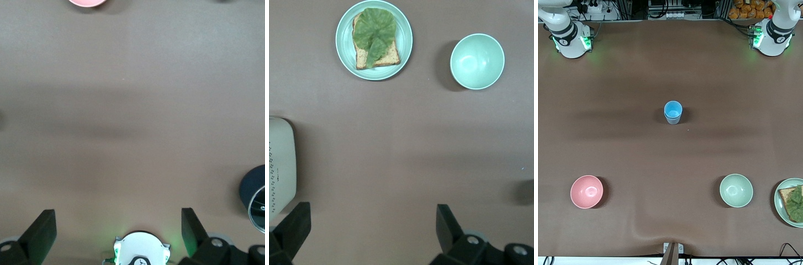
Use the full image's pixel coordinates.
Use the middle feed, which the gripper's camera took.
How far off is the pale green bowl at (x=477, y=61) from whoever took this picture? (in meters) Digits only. 0.584
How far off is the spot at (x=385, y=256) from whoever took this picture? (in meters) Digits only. 0.658
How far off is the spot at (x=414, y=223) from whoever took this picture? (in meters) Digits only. 0.649
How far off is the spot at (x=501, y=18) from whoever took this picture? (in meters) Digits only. 0.586
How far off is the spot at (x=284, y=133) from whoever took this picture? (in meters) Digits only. 0.522
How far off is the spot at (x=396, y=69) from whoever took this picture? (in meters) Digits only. 0.568
